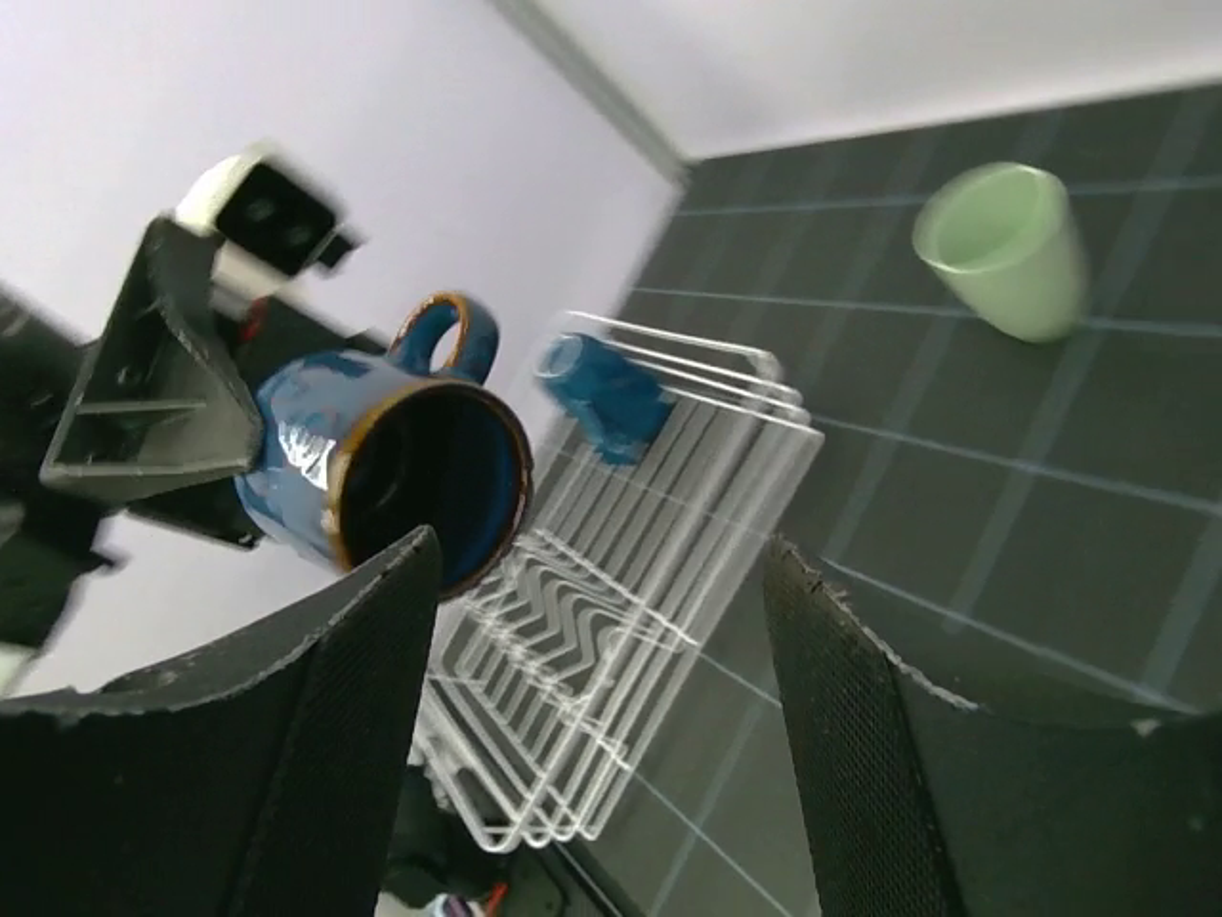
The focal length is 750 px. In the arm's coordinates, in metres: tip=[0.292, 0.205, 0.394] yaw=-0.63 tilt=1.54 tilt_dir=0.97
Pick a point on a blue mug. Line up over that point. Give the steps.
Blue mug: at (333, 482)
Spot straight below the gripper: (1122, 838)
Gap right in the picture ≈ -0.077 m
Gap up in the picture ≈ 0.041 m
Picture right, in the arm's axes = (cos(yaw), sin(yaw)) = (cos(-0.63), sin(-0.63)) = (0.808, -0.589)
Picture up, in the arm's axes = (-sin(yaw), cos(yaw)) = (0.589, 0.808)
Move = gap right · picture right + gap up · picture up = -0.077 · (0.808, -0.589) + 0.041 · (0.589, 0.808) = (-0.038, 0.078) m
New position = tip + move = (0.292, 0.205) + (-0.038, 0.078) = (0.254, 0.283) m
Distance to move = √((-0.038)² + 0.078²) = 0.087 m
Lined up already (within 0.02 m)? 0.087 ≥ 0.02, so no
